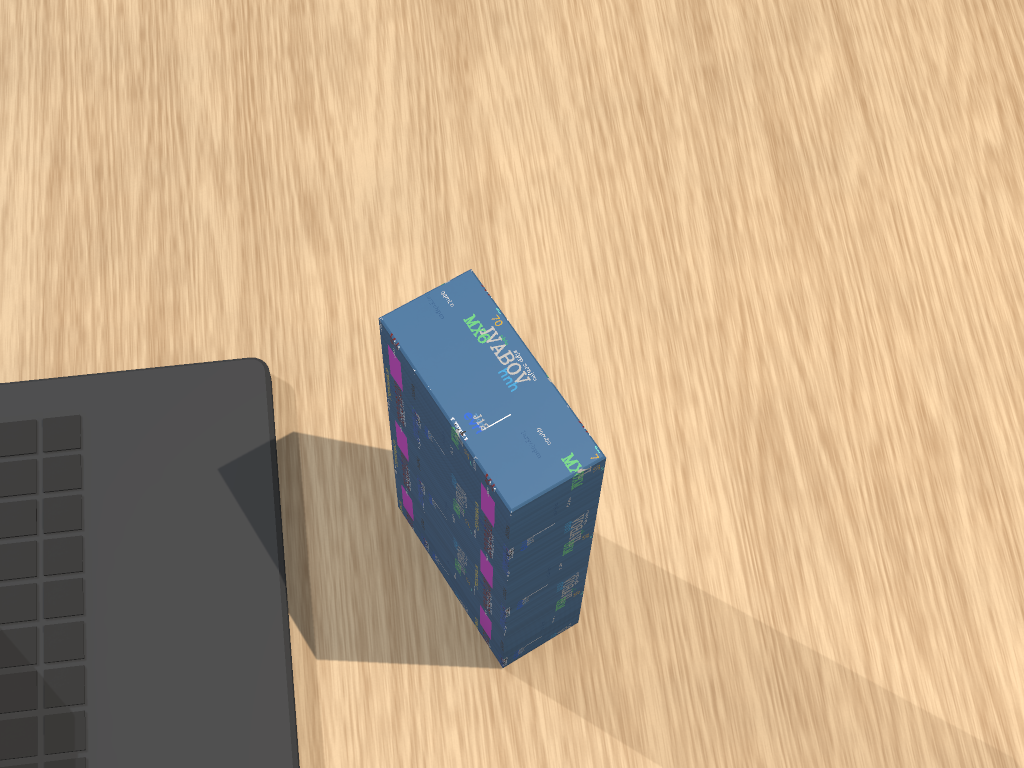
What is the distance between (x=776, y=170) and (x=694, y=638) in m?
0.242

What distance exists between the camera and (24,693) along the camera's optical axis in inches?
26.93

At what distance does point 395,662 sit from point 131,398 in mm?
167

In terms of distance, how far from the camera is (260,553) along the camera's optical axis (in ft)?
2.343

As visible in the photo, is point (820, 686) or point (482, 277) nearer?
point (820, 686)

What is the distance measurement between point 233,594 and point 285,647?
0.106 ft

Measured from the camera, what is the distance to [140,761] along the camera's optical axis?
67.4cm

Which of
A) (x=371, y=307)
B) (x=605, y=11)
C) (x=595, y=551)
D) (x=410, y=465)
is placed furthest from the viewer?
(x=605, y=11)

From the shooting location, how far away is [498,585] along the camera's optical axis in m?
0.629

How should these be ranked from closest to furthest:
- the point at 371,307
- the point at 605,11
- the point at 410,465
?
the point at 410,465 < the point at 371,307 < the point at 605,11

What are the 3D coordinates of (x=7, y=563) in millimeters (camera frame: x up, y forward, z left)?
(-75, 709, 211)

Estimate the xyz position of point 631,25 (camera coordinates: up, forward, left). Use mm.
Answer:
(182, 859, -61)

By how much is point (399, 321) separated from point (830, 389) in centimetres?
26.1

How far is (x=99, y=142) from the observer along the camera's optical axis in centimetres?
82.0

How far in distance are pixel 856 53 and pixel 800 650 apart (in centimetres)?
31.7

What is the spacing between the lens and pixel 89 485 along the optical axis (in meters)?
0.726

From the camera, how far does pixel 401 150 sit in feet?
2.696

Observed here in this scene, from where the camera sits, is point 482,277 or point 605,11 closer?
point 482,277

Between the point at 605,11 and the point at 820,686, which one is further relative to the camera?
the point at 605,11

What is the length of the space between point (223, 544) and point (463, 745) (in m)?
0.132

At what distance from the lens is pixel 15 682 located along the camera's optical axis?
686mm

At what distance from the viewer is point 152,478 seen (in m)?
0.729

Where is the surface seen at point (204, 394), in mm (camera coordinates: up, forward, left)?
(-5, 747, 136)
